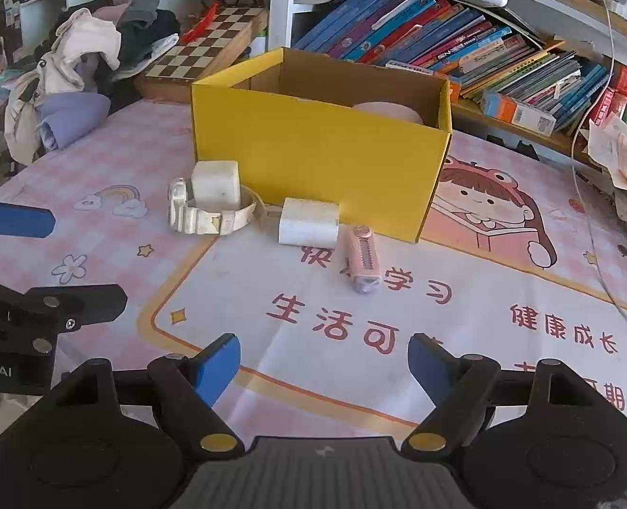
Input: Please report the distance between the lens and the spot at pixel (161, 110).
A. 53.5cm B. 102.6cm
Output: A. 53.5cm
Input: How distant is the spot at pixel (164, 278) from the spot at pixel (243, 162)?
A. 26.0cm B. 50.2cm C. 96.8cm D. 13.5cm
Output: D. 13.5cm
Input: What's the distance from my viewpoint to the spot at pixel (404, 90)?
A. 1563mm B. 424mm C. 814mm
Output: B. 424mm
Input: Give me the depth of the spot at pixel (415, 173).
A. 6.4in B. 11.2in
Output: B. 11.2in
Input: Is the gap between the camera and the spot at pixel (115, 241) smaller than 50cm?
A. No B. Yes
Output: B. Yes
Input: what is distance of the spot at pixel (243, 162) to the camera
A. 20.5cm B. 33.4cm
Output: B. 33.4cm
